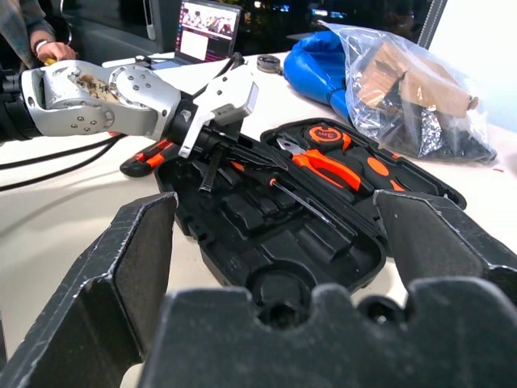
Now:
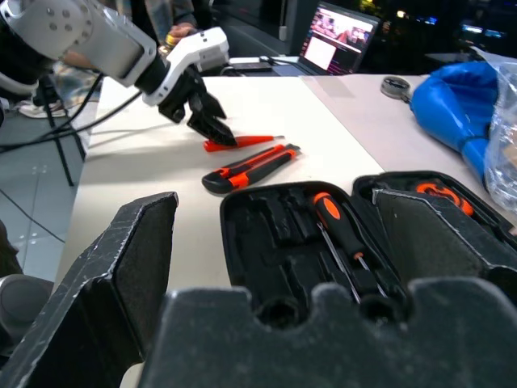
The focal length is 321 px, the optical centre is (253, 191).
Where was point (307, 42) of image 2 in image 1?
[179, 36]
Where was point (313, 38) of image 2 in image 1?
[184, 32]
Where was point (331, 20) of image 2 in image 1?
[197, 13]
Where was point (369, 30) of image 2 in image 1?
[234, 17]
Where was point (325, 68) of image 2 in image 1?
[203, 58]
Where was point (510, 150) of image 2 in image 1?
[360, 92]
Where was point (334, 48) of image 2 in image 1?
[206, 38]
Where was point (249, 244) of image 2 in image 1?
[183, 207]
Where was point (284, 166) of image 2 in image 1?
hidden
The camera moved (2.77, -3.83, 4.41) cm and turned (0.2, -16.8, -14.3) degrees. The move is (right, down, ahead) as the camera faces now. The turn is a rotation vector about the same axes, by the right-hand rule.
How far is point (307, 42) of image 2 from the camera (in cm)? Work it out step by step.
In image 1: (179, 36)
Lens distortion: small
Corrected for the turn = (179, 36) rotated by (-0.2, 16.8, 14.3) degrees = (313, 37)
Shift in x = 313 - 307 = 6 px, too small to triangulate
Depth by eye: about 101.1 cm
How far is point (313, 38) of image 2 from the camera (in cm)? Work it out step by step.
In image 1: (184, 32)
Lens distortion: small
Corrected for the turn = (184, 32) rotated by (-0.2, 16.8, 14.3) degrees = (319, 33)
Shift in x = 319 - 313 = 6 px, too small to triangulate
Depth by eye: about 98.3 cm
